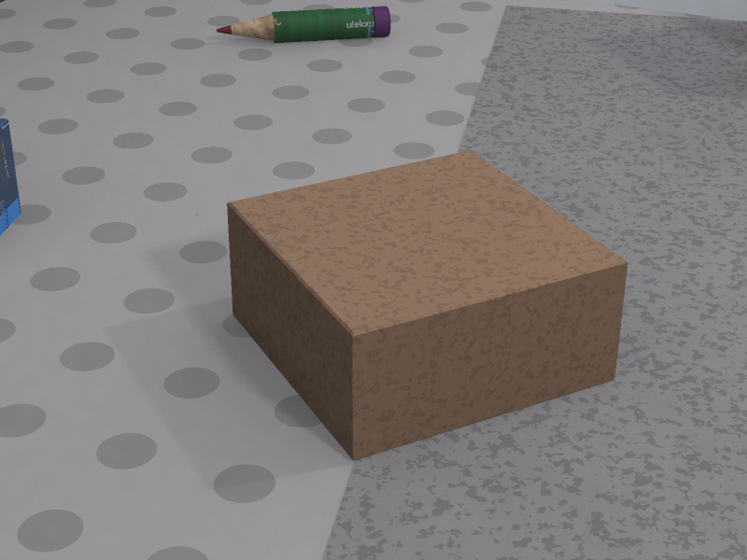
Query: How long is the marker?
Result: 9.8 centimeters
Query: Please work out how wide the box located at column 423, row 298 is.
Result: 13.6 centimeters
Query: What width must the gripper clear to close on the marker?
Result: 1.7 centimeters
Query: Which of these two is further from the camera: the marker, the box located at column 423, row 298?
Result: the marker
